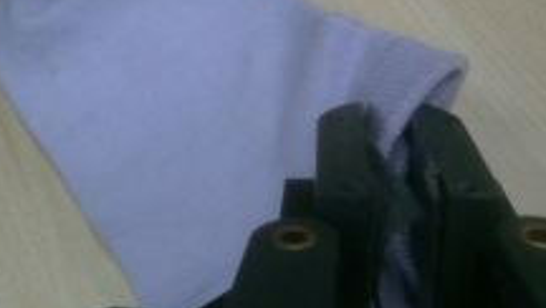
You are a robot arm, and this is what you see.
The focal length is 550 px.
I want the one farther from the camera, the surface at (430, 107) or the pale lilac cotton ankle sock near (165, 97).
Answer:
the pale lilac cotton ankle sock near (165, 97)
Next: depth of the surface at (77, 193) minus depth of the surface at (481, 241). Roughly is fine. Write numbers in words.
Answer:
eighty-eight millimetres
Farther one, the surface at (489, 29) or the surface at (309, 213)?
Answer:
the surface at (489, 29)
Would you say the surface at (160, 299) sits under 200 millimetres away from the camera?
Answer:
yes
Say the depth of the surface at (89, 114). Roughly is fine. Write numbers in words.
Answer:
one hundred sixty-six millimetres
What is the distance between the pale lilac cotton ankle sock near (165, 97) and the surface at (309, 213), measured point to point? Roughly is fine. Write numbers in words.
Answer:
ninety-three millimetres
